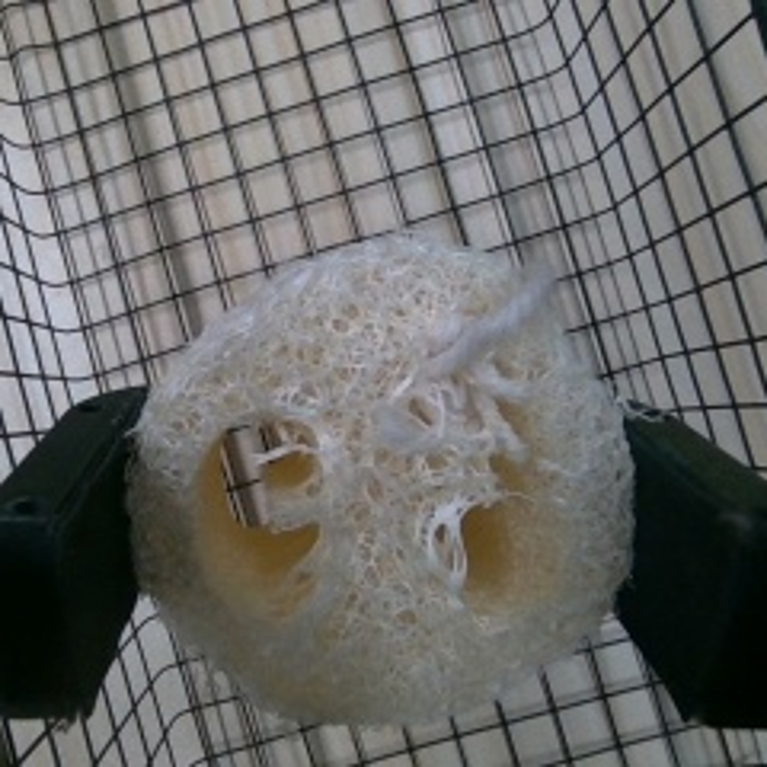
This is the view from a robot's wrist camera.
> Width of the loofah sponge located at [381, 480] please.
5.5 centimeters
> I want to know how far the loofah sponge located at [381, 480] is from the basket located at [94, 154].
15.1 centimeters
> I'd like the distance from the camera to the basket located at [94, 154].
18.9 centimeters
